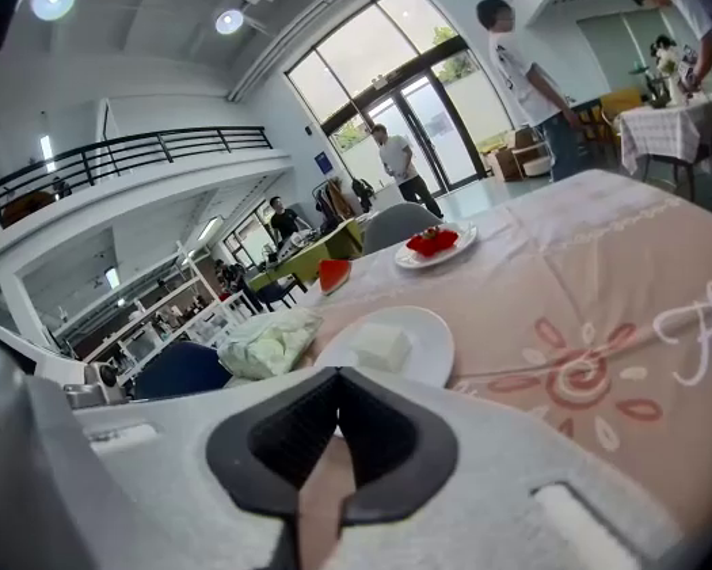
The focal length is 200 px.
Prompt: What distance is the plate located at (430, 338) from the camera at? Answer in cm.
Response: 19

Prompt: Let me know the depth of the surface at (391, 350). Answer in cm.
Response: 18

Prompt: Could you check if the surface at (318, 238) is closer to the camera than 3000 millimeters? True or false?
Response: true

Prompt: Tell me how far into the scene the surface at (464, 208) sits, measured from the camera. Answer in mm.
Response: 2746

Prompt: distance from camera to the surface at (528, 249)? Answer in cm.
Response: 21

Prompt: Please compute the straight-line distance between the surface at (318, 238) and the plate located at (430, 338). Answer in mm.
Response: 1605

